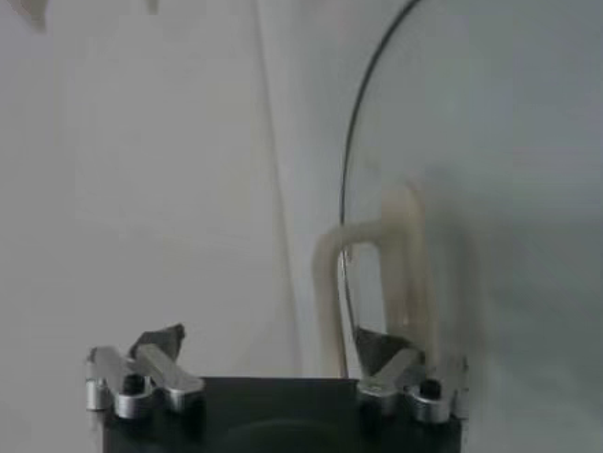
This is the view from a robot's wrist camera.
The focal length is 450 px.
* **lens-to-point (103, 256) distance:** 0.51 meters
* **line length point (472, 108) to point (103, 256):** 0.45 meters
* **far object point (134, 189) vs point (322, 95):** point (134, 189)
* **distance camera to point (446, 13):** 0.20 meters
* **point (472, 108) observed depth:** 0.20 meters
